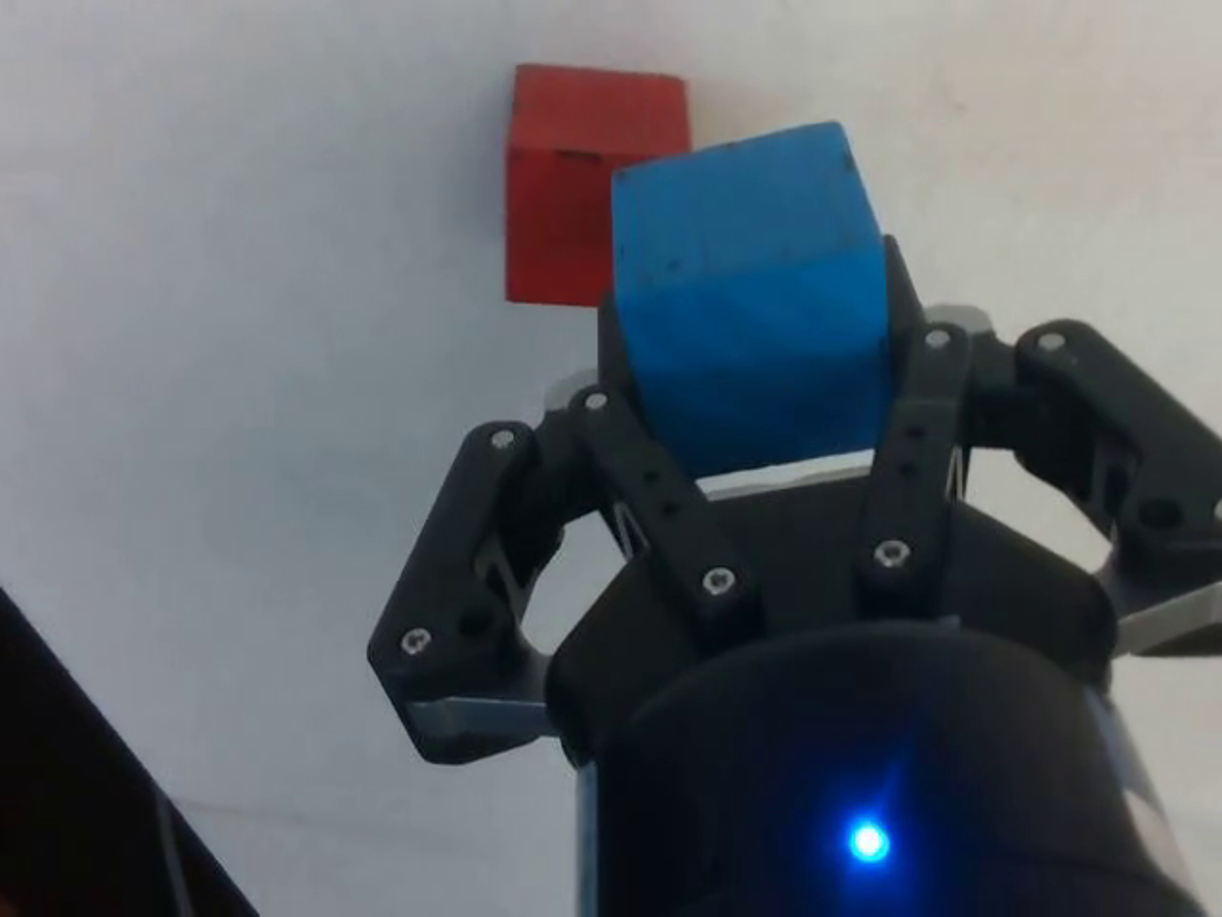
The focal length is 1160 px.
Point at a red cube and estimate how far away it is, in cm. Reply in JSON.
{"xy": [573, 182], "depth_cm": 30.5}
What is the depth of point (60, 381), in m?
0.421
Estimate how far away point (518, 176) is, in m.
0.305
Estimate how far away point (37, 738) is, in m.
0.580
